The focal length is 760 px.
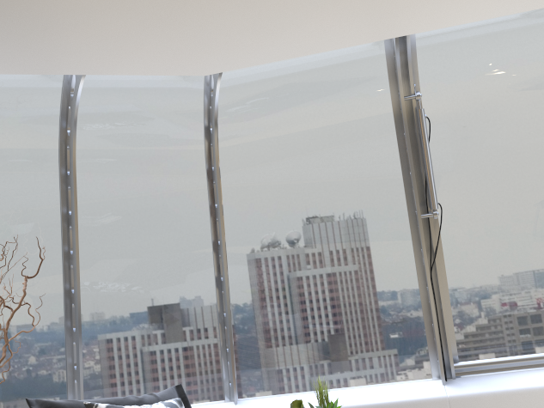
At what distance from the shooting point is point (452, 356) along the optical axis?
19.3 ft

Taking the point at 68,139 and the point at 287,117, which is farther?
the point at 287,117

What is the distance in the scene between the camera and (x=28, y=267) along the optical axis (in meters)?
5.61

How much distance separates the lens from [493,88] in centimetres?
582

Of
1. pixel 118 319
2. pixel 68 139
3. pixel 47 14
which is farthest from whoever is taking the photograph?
pixel 118 319

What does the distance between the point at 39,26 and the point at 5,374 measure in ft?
9.44

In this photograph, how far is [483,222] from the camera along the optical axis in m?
5.96

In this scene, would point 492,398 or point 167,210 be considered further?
point 167,210

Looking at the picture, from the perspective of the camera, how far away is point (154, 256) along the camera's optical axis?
6003 mm

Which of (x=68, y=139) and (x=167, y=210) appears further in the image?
(x=167, y=210)

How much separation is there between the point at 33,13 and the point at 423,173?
3.12 metres

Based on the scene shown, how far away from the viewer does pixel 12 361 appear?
5.60 meters

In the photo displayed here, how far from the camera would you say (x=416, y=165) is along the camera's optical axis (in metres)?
5.93

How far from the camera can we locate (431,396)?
564 centimetres

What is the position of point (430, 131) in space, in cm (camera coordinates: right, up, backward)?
(120, 55, -593)

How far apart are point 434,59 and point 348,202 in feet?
4.07

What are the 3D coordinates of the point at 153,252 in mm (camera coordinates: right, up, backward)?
(-943, -382, -6000)

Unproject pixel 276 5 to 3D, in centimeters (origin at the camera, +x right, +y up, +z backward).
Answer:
(2, 105, -410)

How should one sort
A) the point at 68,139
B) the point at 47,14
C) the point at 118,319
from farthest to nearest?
1. the point at 118,319
2. the point at 68,139
3. the point at 47,14

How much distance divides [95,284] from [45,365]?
2.39 ft

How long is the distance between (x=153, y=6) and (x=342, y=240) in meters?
2.81

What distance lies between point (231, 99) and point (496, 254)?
7.74 feet

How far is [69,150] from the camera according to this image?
18.4ft
